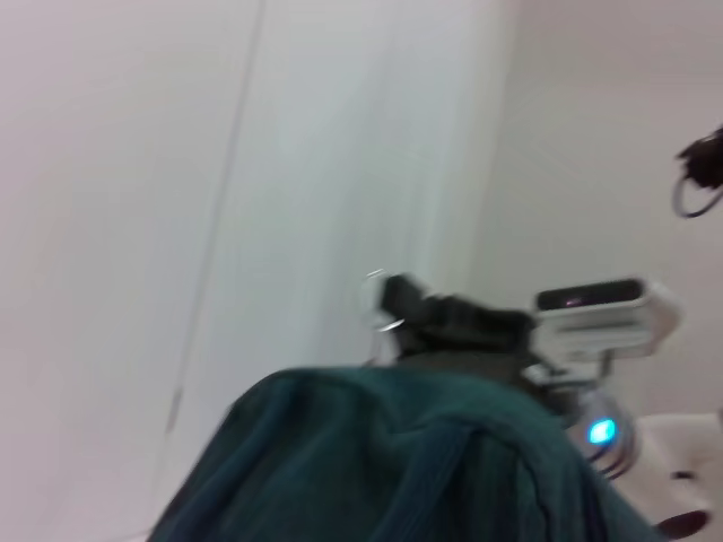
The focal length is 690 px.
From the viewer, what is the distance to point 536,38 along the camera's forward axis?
1.46 metres

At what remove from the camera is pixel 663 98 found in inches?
56.13

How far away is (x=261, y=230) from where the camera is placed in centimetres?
72.2

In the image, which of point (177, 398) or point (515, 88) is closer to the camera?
point (177, 398)

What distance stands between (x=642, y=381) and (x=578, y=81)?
638 mm

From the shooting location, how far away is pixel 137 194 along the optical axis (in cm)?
55.3

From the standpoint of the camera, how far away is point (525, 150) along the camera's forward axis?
4.816 ft

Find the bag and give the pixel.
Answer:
(384, 463)

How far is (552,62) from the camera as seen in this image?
1.45 meters

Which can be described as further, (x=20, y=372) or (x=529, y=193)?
(x=529, y=193)

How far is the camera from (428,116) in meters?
1.09

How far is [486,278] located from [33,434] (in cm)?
112.0

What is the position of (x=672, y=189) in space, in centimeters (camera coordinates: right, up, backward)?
(64.9, 17.4, -141.8)

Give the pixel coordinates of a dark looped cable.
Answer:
(678, 200)

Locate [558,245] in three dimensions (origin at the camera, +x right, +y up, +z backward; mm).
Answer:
(432, 61, -1461)

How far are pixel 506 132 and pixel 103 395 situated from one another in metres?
1.12

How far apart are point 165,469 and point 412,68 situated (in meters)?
0.65

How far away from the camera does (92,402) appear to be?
1.816 feet

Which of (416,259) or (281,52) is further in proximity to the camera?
(416,259)
